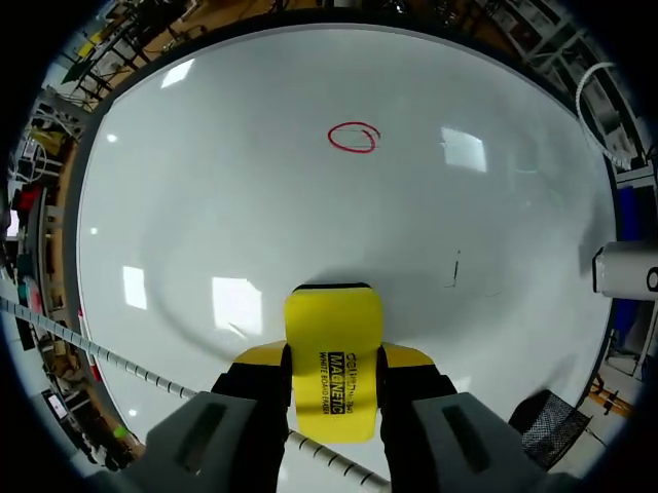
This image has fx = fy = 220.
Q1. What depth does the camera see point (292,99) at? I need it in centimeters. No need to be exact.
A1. 13 cm

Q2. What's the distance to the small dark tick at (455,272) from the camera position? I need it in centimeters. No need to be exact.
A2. 13 cm

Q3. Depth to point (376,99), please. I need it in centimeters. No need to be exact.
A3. 13 cm

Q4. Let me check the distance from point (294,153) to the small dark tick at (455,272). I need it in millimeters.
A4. 131 mm

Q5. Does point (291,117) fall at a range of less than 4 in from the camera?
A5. nope

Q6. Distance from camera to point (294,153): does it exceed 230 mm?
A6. nope

